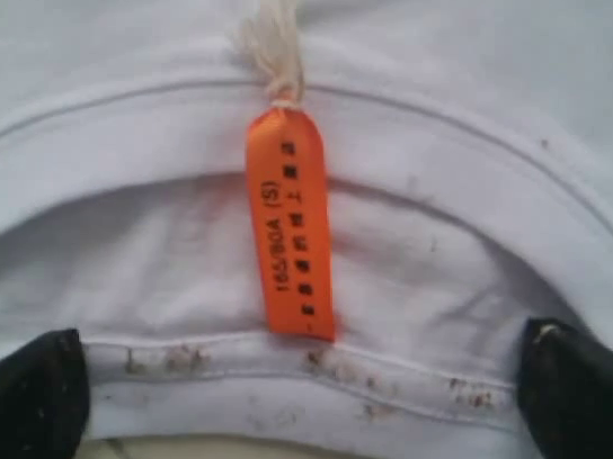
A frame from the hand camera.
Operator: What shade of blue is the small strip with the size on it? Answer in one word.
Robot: Orange
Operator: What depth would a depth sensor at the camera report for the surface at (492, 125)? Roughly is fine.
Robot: About 11 centimetres.
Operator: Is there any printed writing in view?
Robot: Yes, there is.
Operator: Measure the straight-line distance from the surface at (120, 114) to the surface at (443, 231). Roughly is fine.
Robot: About 7 centimetres.
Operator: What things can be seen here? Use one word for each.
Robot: Fabric, tag, thread, stains, gripper
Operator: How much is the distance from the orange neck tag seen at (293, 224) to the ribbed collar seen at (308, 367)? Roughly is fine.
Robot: About 3 centimetres.
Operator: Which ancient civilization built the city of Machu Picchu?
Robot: The Inca built Machu Picchu.
